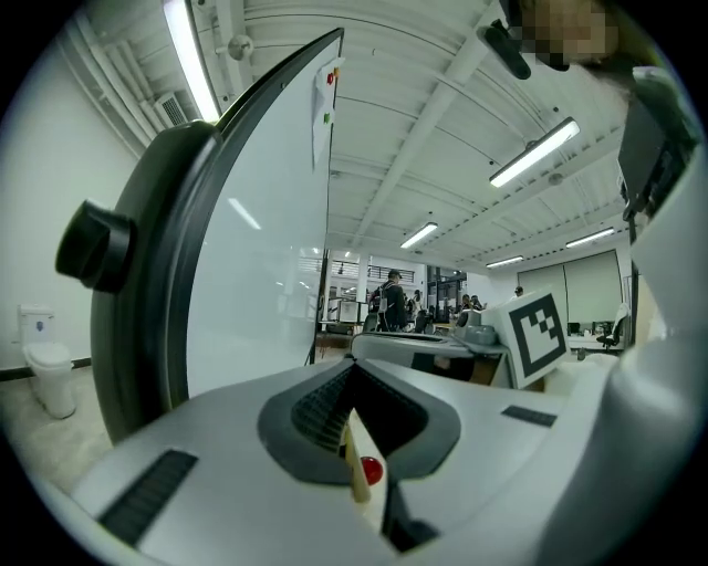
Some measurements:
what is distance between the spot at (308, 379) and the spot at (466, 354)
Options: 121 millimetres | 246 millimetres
121 millimetres
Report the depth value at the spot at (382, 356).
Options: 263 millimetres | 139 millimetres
139 millimetres
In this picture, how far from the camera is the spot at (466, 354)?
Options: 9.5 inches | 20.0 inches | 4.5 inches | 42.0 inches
4.5 inches
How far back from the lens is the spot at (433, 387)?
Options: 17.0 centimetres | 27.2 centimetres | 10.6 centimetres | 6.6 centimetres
6.6 centimetres
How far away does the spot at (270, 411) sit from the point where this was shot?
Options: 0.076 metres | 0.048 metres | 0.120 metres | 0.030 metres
0.048 metres
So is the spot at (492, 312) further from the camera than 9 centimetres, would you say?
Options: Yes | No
Yes
